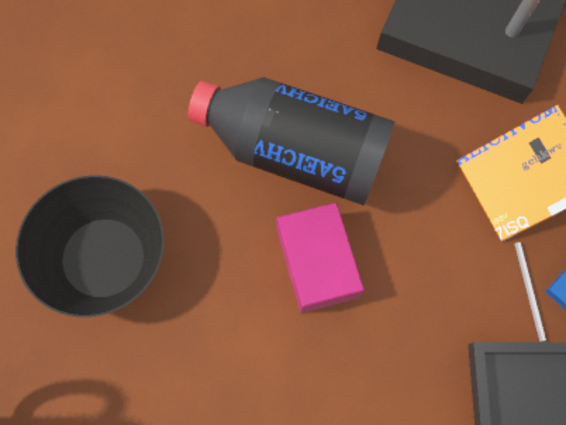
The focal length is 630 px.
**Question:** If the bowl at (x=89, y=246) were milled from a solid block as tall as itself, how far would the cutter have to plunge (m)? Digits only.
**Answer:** 0.035

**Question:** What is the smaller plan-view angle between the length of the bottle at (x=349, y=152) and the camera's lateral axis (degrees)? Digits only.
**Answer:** 20

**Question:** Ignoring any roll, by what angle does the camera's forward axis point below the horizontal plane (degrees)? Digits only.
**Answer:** 71

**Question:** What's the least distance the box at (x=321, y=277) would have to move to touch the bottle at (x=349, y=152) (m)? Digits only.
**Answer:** 0.005

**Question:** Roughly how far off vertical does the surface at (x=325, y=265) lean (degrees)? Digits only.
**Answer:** 90

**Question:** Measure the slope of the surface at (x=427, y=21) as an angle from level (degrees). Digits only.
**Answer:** 0

